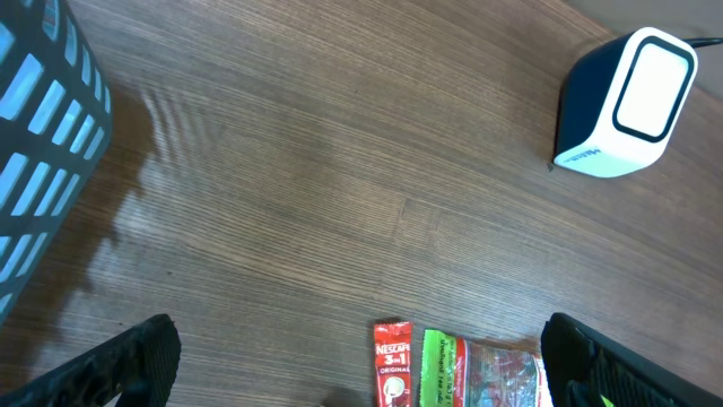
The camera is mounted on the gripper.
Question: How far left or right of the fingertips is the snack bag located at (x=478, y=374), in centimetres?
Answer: right by 10.7

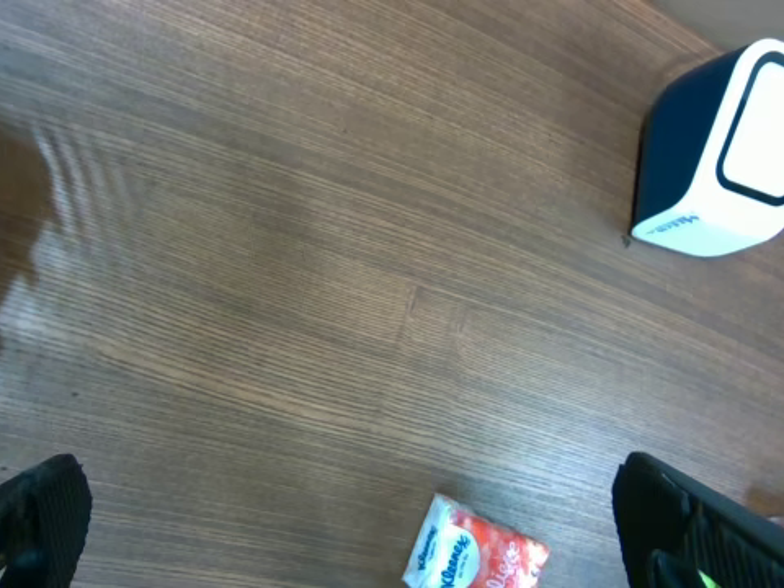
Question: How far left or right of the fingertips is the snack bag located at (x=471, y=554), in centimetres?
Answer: right by 6.7

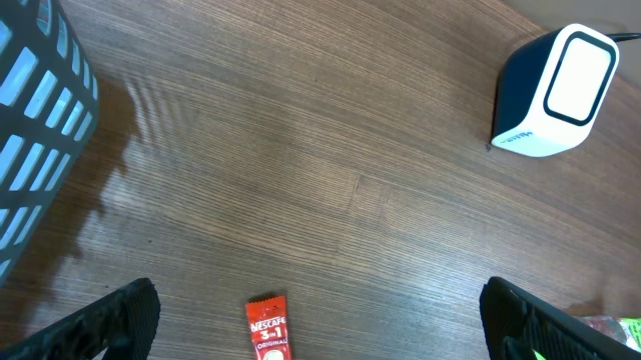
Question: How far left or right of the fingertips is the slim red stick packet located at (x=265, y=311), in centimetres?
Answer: left by 4.9

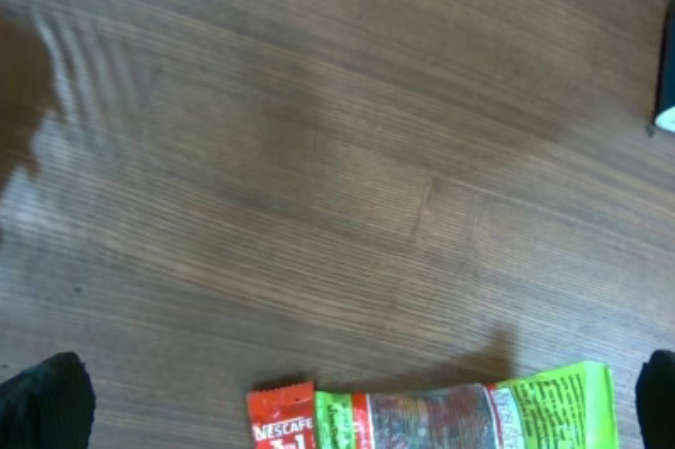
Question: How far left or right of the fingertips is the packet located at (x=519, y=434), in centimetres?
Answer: right by 7.9

